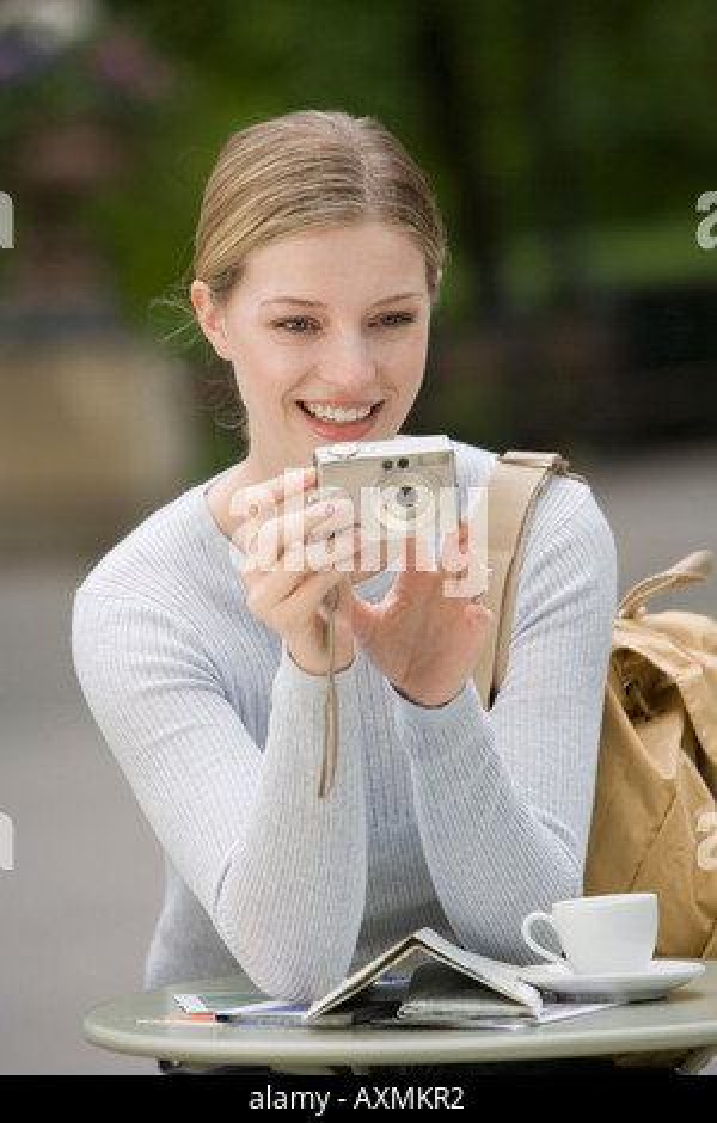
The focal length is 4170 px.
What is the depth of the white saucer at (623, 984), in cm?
459.3
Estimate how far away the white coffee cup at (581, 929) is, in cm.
465.3
